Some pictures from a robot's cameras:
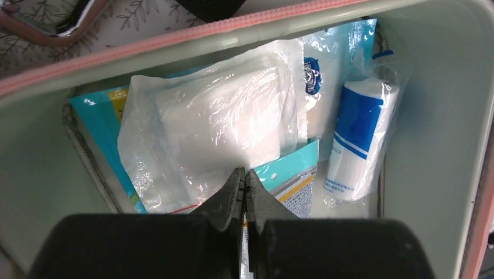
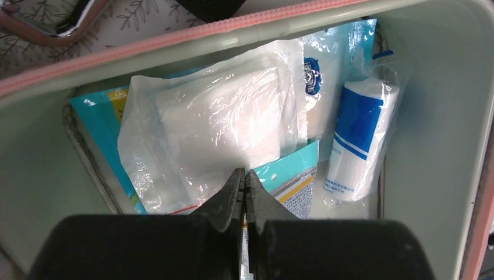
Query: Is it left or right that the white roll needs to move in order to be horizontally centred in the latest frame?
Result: left
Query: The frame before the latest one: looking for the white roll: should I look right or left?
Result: right
